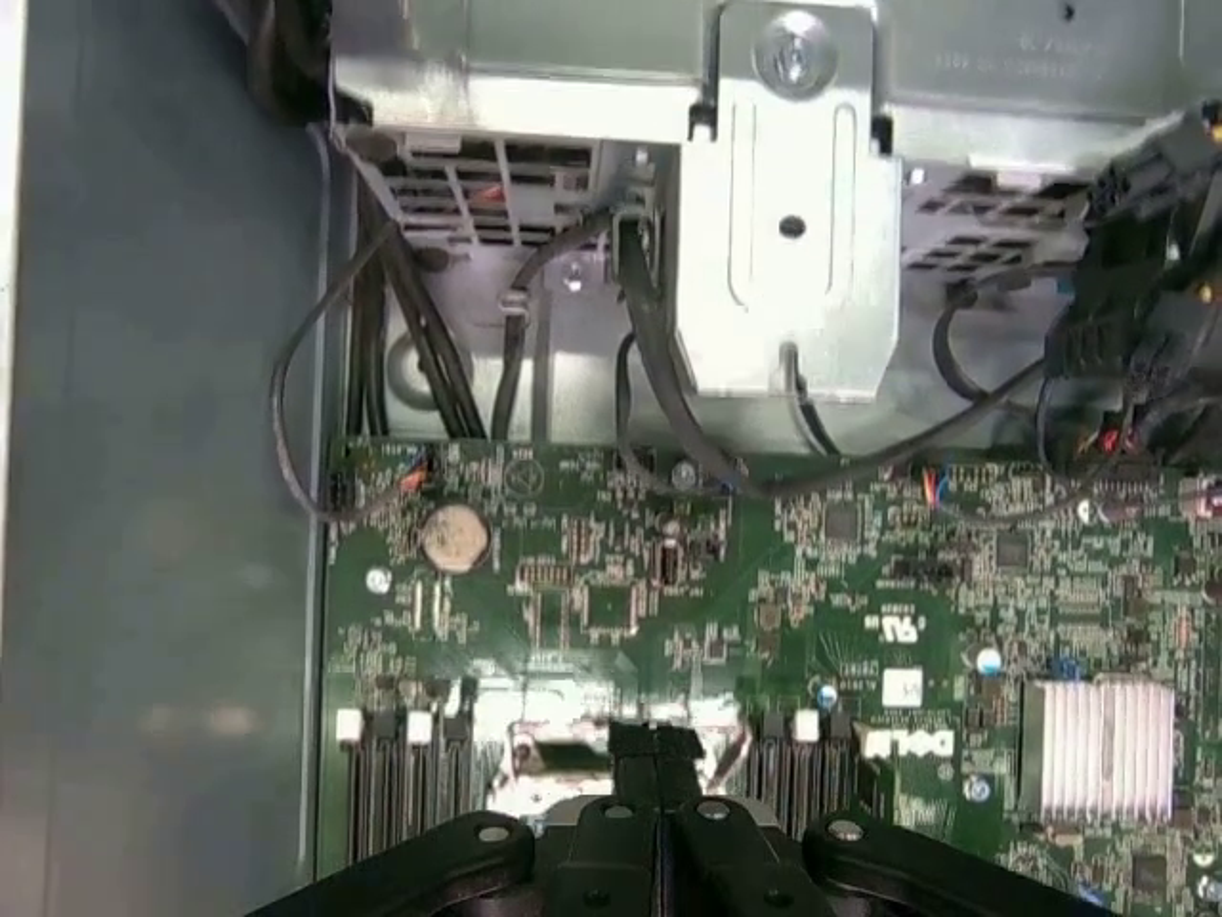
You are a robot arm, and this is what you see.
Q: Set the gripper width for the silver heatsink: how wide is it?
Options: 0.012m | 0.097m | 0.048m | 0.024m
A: 0.048m
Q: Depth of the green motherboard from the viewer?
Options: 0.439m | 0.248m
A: 0.248m
